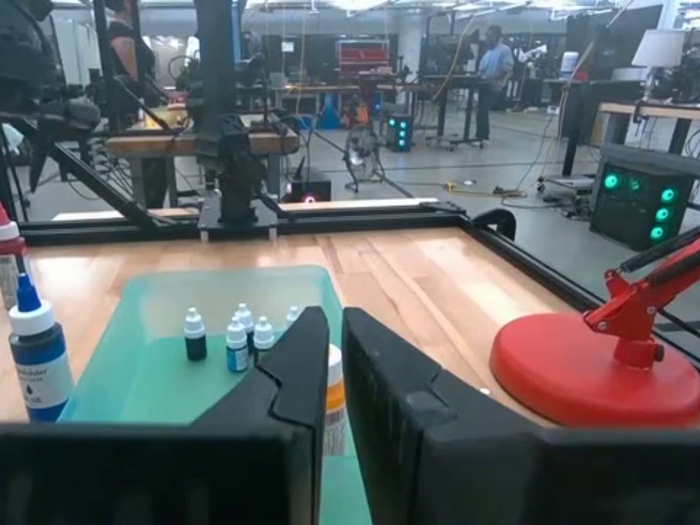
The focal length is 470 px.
Is the claim 'the red-capped bottle at <6, 247> is not on the left side of the photo' correct?
(A) no
(B) yes
A
Suppose the photo is turned upside down. Does the tall blue bottle at <35, 340> end up nearer the top than the red-capped bottle at <6, 247>?
(A) no
(B) yes
B
Reading the photo row by row from the top, which of the tall blue bottle at <35, 340> or the red-capped bottle at <6, 247> would you reach first?
(A) the red-capped bottle
(B) the tall blue bottle
A
